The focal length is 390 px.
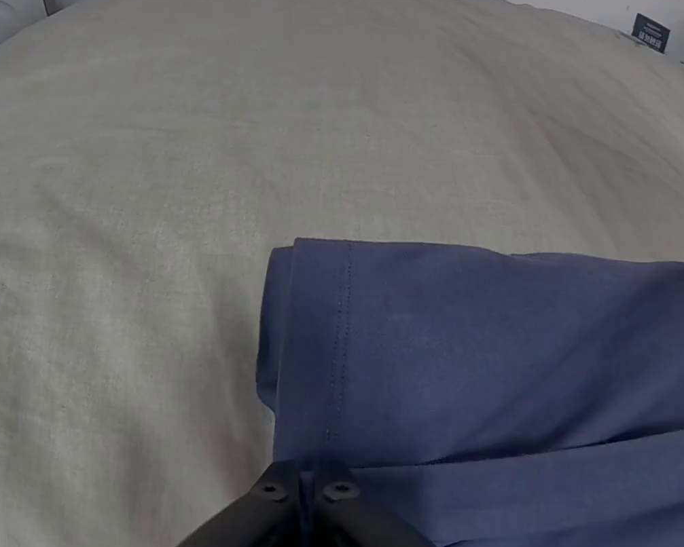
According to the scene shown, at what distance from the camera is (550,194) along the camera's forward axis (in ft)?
0.737

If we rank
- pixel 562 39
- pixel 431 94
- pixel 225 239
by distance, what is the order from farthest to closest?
pixel 562 39, pixel 431 94, pixel 225 239

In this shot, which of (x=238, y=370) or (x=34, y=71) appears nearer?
(x=238, y=370)

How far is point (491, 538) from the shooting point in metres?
0.107

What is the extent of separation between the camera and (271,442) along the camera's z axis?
119mm

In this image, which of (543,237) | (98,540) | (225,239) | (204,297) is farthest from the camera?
(543,237)

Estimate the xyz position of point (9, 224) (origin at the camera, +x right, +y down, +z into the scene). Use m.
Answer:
(-0.190, -0.032, 0.167)

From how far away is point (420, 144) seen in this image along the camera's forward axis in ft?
0.785

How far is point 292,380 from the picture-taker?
0.127m

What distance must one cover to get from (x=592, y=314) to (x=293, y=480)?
142 mm

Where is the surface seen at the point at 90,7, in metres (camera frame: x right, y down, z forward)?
(-0.490, -0.558, 0.549)

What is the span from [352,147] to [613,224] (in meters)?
0.179

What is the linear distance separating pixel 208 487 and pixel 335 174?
0.545 feet

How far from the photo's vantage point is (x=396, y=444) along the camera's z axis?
123mm

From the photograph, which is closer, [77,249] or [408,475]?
[408,475]

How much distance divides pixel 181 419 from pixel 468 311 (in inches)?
4.50

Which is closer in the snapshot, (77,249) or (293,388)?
(293,388)

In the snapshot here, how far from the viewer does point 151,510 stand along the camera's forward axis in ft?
0.324

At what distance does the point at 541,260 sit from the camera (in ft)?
0.552

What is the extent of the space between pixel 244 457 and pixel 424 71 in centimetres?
33.8

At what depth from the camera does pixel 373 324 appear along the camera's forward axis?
0.465 ft

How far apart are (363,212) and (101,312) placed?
0.132 meters

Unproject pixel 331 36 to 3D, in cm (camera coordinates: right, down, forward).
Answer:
(-0.7, -25.2, 36.3)
